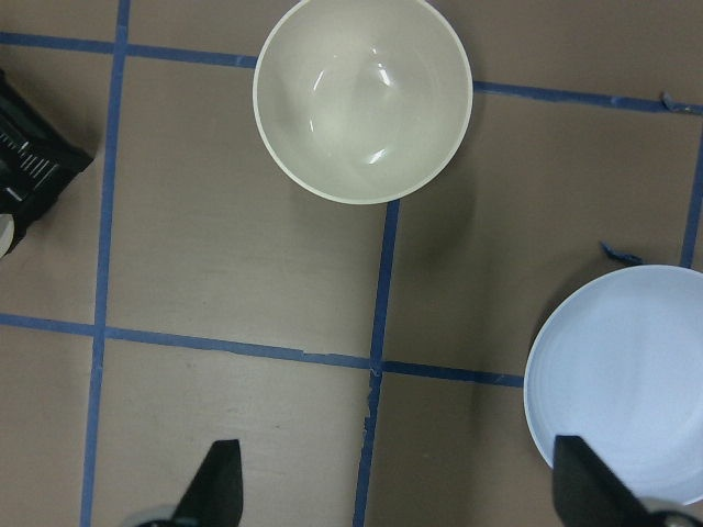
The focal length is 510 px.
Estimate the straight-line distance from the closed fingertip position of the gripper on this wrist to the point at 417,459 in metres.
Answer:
0.302

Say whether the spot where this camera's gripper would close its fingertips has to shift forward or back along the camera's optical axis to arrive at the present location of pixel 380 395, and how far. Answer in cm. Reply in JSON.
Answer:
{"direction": "forward", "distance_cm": 27.6}

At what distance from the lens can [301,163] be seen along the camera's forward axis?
379 mm

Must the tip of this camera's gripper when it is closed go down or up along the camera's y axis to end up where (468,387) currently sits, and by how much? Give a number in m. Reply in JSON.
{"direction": "down", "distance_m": 0.046}

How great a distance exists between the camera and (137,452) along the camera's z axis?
0.447m

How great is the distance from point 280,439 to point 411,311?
6.26 inches

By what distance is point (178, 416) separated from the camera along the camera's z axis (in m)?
0.443

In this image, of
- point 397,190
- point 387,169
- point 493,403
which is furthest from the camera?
point 493,403

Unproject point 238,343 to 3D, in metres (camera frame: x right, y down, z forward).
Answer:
(-0.099, 0.067, 0.437)

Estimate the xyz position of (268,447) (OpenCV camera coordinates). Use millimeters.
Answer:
(-75, 158, 442)

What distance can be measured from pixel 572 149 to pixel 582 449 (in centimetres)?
33.8

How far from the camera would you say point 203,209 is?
430 mm

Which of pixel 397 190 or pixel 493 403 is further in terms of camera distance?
pixel 493 403

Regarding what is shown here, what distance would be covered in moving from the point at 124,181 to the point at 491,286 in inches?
12.65

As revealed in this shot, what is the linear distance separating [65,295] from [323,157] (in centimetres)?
25.3

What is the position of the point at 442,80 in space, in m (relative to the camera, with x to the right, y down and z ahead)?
(0.065, -0.137, 0.376)

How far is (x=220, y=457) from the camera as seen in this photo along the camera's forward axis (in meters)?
0.133

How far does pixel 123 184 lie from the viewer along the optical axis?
1.414ft

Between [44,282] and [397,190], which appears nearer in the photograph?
[397,190]

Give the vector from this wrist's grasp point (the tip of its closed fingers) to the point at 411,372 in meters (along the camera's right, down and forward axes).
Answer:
(0.036, 0.034, 0.273)

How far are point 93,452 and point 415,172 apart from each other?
1.207 feet

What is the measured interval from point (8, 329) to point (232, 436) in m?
0.217

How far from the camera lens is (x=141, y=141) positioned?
0.428m

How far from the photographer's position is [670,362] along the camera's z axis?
425 millimetres

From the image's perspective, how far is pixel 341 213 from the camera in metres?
0.427

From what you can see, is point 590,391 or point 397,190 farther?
point 590,391

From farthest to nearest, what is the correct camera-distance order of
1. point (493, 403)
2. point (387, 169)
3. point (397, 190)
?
point (493, 403)
point (387, 169)
point (397, 190)
